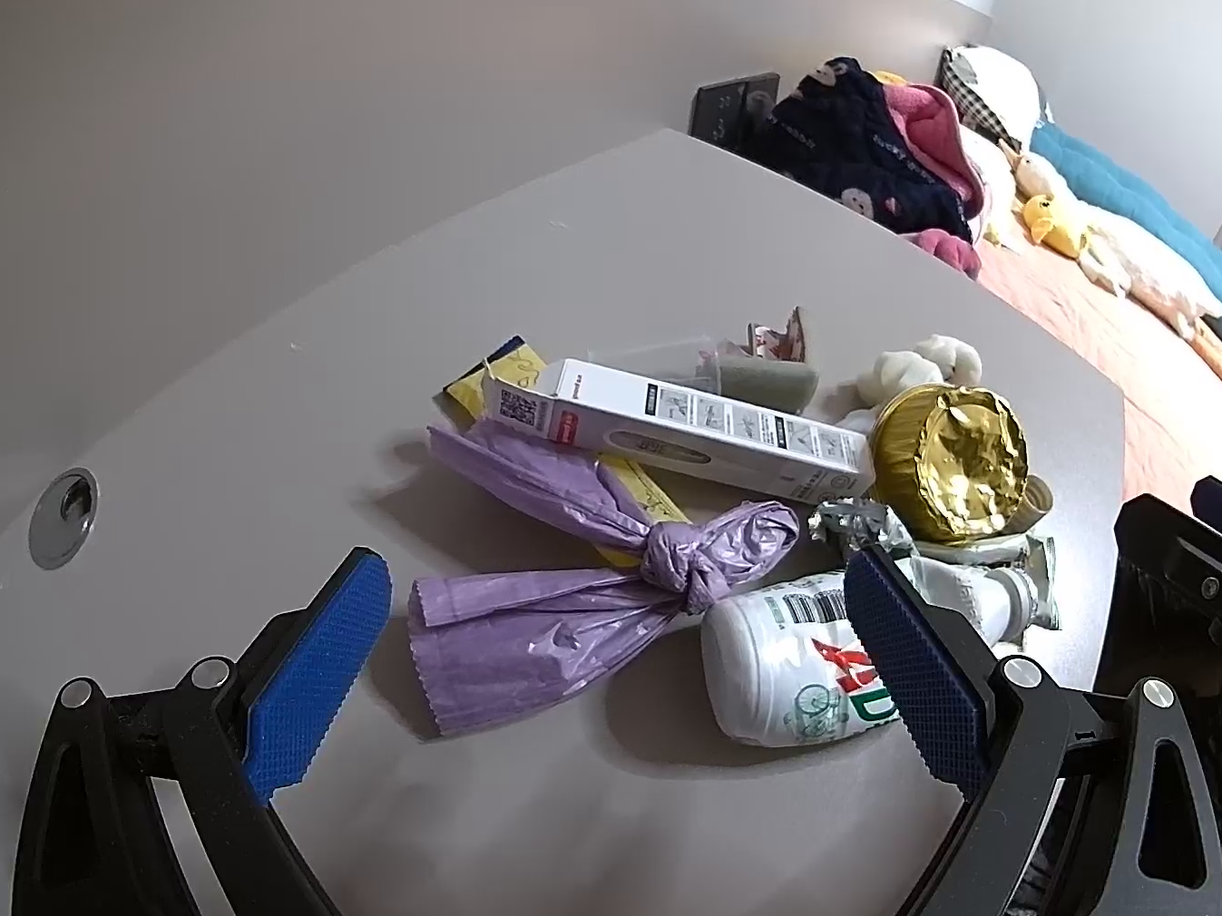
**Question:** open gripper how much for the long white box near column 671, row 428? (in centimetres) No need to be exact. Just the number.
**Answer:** 4

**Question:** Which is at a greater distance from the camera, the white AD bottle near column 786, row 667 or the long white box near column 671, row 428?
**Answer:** long white box

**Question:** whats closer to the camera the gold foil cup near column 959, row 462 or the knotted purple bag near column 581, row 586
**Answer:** knotted purple bag

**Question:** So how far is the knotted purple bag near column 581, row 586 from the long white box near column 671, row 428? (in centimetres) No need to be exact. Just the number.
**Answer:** 7

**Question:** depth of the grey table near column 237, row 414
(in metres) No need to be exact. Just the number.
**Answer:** 0.24

